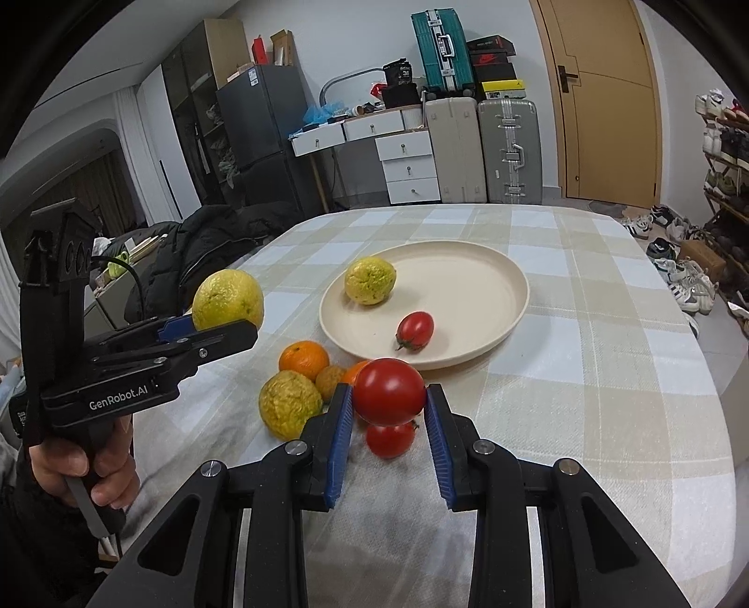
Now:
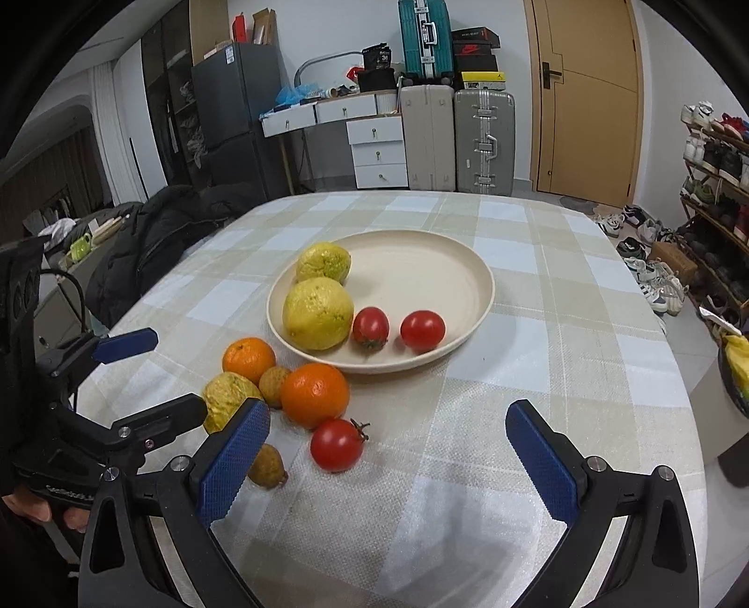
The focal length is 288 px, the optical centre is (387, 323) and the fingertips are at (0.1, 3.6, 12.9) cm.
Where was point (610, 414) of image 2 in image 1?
[640, 402]
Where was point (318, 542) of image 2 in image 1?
[370, 525]
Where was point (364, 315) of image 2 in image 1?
[410, 319]
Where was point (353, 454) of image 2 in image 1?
[406, 442]
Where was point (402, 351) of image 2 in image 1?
[446, 349]
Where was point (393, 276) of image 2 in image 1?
[436, 284]
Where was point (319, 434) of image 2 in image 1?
[376, 423]
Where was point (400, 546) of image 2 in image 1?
[447, 526]
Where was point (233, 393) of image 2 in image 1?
[294, 387]
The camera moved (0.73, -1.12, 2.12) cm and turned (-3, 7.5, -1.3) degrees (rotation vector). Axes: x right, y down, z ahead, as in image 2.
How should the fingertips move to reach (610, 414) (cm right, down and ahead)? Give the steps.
In image 1: (640, 402)
Lens distortion: too large to triangulate
Depth by eye ≈ 16.2 cm
Right of the camera ≈ 17.0 cm
Down from the camera ≈ 6.9 cm
From the fingertips = (right, down, depth) − fingertips = (17.0, 6.9, 16.2) − (0.1, 3.6, 12.9) = (16.9, 3.3, 3.3) cm
Between the fingers? no
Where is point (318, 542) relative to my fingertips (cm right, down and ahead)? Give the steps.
In image 1: (370, 525)
Lens distortion: too large to triangulate
Depth by eye ≈ 12.9 cm
Right of the camera ≈ -4.1 cm
Down from the camera ≈ 12.9 cm
From the fingertips = (right, down, depth) − fingertips = (-4.1, 12.9, 12.9) − (0.1, 3.6, 12.9) = (-4.2, 9.3, 0.0) cm
Between the fingers? no
